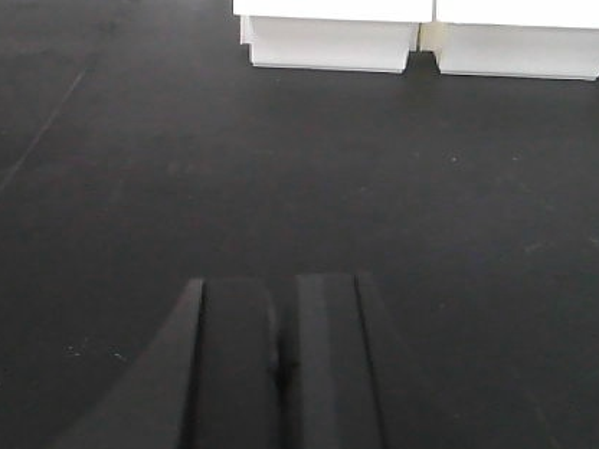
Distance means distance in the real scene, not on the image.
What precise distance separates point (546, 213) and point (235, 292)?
359mm

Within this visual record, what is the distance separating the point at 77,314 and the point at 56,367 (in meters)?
0.034

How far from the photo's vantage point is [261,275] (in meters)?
0.373

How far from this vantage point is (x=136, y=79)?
22.09 inches

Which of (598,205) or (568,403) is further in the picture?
(598,205)

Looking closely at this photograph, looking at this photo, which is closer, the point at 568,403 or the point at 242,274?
the point at 568,403

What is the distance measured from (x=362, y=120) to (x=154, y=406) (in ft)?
1.473

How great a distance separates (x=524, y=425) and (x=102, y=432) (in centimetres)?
26.2

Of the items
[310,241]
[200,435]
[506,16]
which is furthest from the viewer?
[506,16]

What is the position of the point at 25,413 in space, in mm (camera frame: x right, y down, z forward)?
(-112, 77, 298)

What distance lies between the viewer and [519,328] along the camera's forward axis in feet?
1.157

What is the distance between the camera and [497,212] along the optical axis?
0.430 metres

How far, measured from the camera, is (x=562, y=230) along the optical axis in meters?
0.419

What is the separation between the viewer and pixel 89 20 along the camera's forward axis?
66.7 centimetres

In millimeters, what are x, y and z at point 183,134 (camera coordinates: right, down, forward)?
(-80, -63, 491)

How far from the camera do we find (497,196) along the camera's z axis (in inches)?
17.47

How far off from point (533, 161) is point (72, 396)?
1.071 feet

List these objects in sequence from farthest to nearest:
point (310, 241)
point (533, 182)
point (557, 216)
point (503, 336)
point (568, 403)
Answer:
point (533, 182)
point (557, 216)
point (310, 241)
point (503, 336)
point (568, 403)

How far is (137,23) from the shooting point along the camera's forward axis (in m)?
0.663

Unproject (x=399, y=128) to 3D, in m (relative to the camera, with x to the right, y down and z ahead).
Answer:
(0.072, -0.069, 0.508)

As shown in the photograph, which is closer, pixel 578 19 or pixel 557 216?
pixel 557 216

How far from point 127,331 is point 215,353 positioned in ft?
0.828

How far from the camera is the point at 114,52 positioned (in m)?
0.605
